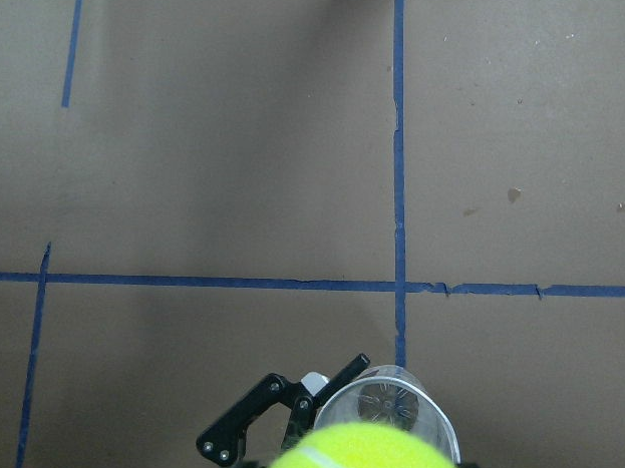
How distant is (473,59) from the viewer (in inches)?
18.74

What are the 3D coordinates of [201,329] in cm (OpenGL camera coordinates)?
(-11.6, -9.9, -48.4)

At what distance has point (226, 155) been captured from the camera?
51.1 cm

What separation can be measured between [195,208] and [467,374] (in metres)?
0.324

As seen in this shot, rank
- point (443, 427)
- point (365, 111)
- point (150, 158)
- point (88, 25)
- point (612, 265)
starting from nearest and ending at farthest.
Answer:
point (443, 427) < point (612, 265) < point (365, 111) < point (150, 158) < point (88, 25)

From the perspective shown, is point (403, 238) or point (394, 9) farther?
point (394, 9)

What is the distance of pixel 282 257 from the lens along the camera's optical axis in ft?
1.577

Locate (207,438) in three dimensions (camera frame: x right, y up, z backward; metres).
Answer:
(-0.057, -0.111, -0.252)

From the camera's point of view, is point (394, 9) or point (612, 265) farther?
point (394, 9)

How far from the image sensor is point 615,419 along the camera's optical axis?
1.317ft

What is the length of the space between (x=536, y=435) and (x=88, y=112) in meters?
0.584

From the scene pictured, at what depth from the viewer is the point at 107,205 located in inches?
20.78

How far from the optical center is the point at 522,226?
441 millimetres

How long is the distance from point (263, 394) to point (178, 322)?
0.253m

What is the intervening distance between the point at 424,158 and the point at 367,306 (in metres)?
0.160

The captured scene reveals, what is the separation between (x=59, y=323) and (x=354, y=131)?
385 millimetres

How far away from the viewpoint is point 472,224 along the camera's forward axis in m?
0.450

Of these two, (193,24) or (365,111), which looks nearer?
(365,111)

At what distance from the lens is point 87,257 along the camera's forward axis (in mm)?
522

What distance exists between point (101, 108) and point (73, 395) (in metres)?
0.326

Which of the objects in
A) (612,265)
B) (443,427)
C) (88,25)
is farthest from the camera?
(88,25)

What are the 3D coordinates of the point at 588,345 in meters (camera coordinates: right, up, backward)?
(0.248, -0.100, -0.415)

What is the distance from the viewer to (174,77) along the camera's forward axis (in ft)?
1.768
